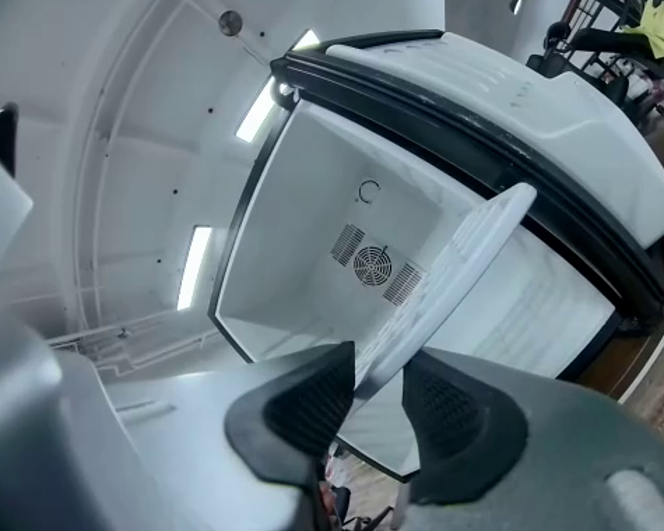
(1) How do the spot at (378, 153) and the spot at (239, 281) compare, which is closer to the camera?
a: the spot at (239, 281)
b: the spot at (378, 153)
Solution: b
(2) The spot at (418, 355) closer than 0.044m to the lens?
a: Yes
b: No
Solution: b
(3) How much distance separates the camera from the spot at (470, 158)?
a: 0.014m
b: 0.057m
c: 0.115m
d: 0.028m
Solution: c
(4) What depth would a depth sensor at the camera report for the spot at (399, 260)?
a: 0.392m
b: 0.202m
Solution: a
